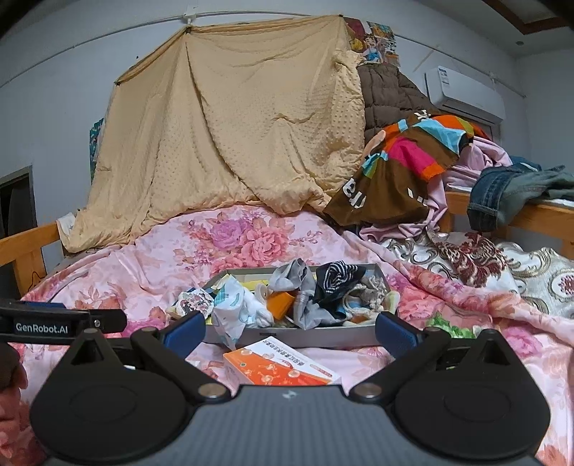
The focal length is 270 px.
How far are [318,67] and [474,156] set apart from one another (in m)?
0.842

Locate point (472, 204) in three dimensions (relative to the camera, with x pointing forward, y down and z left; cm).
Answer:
(44.5, -8.9, -37.1)

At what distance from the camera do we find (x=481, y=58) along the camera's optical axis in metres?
1.433

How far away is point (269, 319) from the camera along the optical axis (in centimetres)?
34.3

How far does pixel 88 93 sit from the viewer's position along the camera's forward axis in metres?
0.945

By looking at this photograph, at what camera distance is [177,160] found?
0.900 meters

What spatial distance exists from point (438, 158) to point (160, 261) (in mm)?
790

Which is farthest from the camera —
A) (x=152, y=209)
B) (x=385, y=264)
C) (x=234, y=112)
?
(x=234, y=112)

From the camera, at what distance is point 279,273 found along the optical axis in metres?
0.405

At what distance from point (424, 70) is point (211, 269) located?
1.849 meters

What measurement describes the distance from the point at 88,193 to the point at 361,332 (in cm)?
143.1

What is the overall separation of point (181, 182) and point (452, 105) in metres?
1.687

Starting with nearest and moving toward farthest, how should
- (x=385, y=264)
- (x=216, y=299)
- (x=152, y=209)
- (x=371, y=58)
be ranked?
(x=216, y=299) < (x=385, y=264) < (x=152, y=209) < (x=371, y=58)

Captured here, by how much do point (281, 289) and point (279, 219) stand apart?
48.1 centimetres

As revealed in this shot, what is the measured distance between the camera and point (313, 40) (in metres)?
1.112

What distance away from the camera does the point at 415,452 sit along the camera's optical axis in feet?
0.112

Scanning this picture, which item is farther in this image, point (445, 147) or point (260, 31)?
point (260, 31)

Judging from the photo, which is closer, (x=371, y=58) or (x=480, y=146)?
(x=480, y=146)

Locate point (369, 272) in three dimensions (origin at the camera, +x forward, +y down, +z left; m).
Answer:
(0.396, 0.037, -0.121)

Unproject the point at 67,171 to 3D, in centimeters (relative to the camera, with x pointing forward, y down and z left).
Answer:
(102.4, -42.1, 121.4)

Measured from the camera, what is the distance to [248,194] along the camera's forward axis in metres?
0.863

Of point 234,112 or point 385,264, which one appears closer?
point 385,264

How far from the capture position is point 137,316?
0.411m
